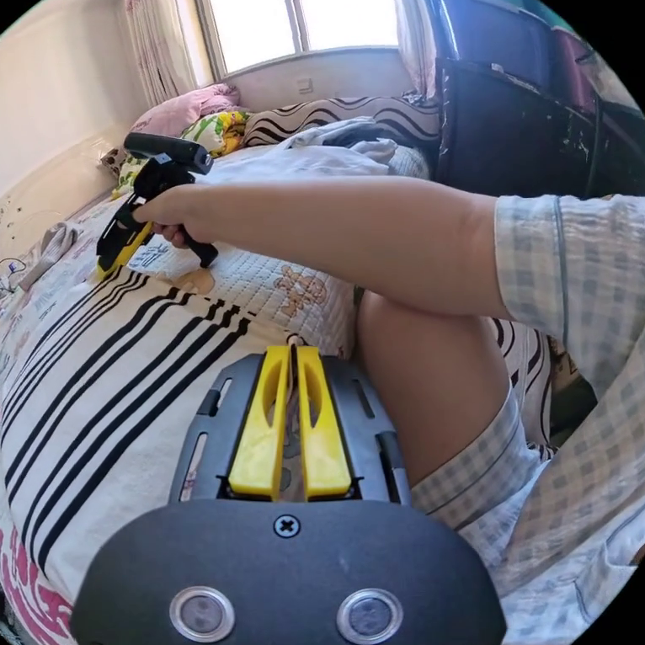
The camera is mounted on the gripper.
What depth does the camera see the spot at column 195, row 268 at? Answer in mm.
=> 252 mm from the camera.
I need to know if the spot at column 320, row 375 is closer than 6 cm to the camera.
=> no
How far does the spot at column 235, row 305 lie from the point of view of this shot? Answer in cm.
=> That's 20.8 cm.
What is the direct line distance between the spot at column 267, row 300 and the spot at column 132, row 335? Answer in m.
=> About 0.136 m.
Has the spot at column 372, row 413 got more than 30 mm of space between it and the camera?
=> yes
